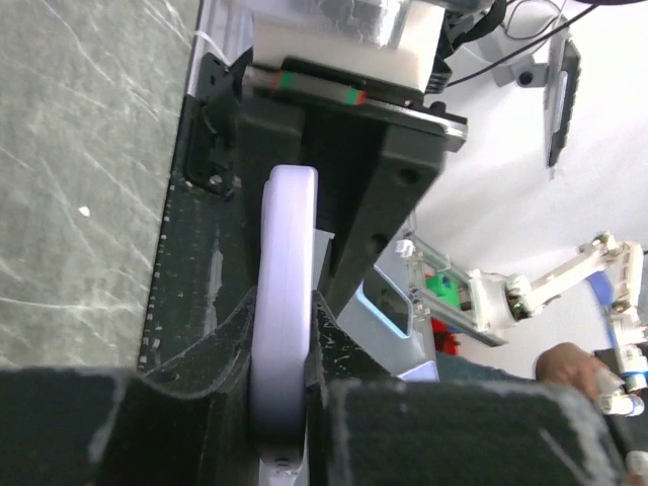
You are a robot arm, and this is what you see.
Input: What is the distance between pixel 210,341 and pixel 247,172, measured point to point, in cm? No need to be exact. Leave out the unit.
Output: 7
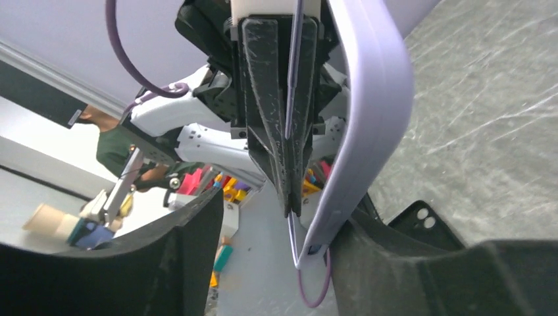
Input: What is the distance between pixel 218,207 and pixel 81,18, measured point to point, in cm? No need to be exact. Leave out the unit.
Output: 67
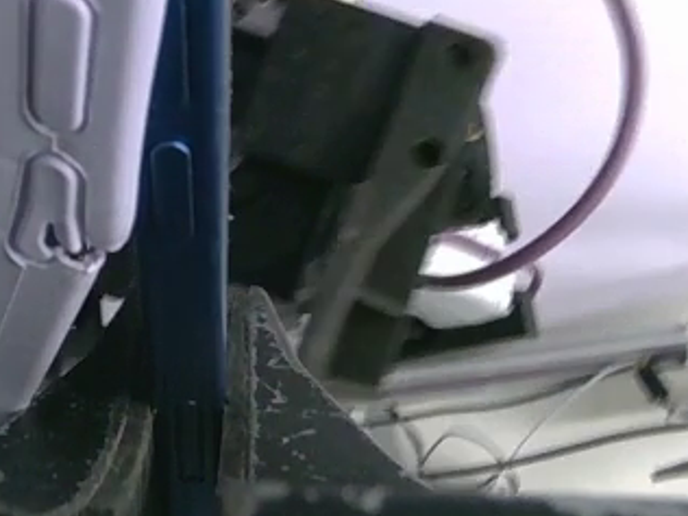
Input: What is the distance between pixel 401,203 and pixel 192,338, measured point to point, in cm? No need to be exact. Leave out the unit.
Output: 15
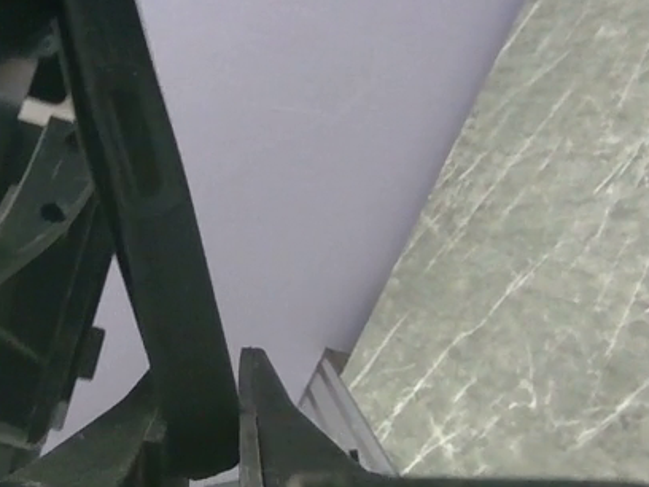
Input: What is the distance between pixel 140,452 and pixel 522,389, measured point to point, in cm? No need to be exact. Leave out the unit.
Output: 40
